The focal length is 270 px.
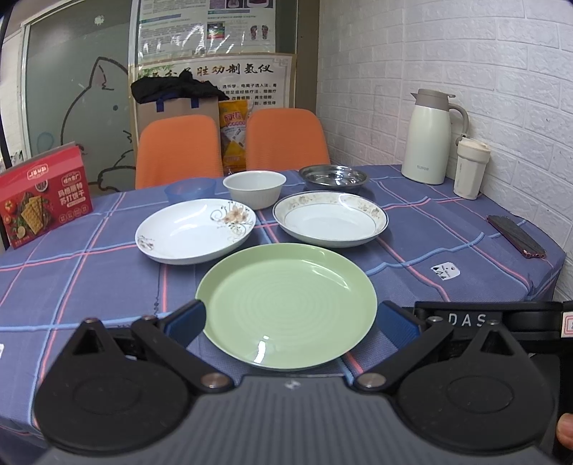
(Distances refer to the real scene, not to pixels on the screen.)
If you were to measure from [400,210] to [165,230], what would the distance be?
0.419 metres

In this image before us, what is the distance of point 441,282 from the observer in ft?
0.969

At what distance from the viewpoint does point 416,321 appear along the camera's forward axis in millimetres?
102

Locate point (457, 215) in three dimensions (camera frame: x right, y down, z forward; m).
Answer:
(0.310, -0.043, 0.443)

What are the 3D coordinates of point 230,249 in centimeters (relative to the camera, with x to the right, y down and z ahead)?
(-7.8, 1.3, 31.4)

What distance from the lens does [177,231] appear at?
1.277 feet

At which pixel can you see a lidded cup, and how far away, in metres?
(471, 168), 0.524 metres

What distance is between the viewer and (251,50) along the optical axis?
1.190 meters

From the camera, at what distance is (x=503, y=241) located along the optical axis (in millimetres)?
390

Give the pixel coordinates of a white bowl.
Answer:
(255, 188)

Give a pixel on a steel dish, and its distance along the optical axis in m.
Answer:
[333, 176], 0.558 m

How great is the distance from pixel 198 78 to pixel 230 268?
52.83 inches

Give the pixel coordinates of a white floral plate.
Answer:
[195,231]

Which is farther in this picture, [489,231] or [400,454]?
[489,231]

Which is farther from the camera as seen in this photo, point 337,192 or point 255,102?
point 255,102

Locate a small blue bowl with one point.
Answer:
(190, 189)

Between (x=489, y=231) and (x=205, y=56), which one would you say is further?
(x=205, y=56)

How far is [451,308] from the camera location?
124 mm

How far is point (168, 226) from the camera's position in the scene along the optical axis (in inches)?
15.20

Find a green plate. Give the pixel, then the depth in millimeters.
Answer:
[287, 304], 269 millimeters

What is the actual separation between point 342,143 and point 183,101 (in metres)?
0.812

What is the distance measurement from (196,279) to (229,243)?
0.080 metres

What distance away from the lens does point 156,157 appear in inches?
35.66
